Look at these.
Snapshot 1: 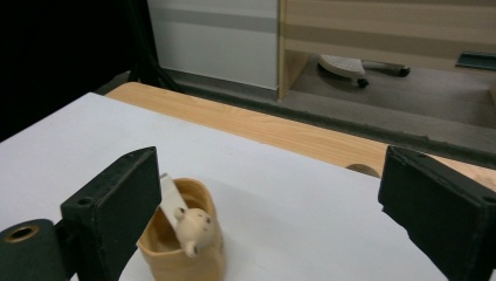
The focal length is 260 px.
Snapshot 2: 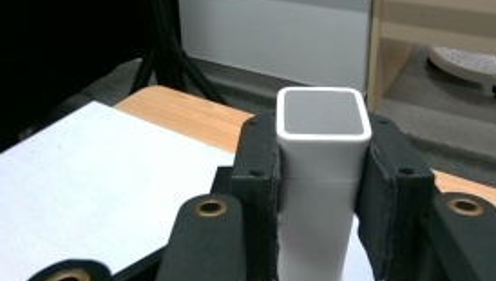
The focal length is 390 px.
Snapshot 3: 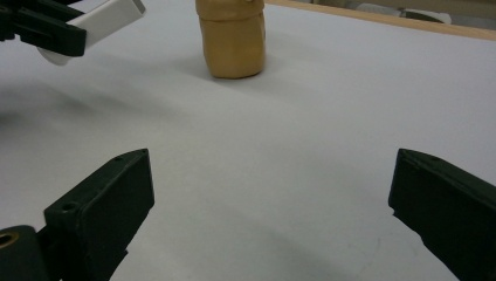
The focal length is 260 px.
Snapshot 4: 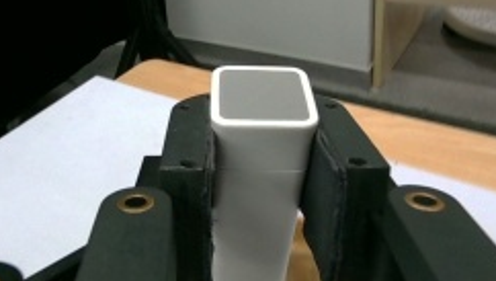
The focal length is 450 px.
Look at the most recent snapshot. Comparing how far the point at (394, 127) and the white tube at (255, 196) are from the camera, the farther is the point at (394, 127).
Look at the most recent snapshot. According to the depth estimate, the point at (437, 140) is 45 cm from the camera.
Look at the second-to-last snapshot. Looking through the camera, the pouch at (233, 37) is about 24 cm away.
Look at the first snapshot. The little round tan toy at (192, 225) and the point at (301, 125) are 31 cm apart.
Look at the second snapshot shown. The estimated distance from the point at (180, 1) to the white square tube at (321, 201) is 171 cm.
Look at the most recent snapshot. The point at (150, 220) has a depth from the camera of 7 cm.
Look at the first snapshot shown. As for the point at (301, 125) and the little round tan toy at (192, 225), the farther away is the point at (301, 125).
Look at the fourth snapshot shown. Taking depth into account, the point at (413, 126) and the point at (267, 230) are 40 cm apart.
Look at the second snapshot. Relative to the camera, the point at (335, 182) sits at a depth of 9 cm.
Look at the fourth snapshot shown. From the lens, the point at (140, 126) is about 49 cm away.
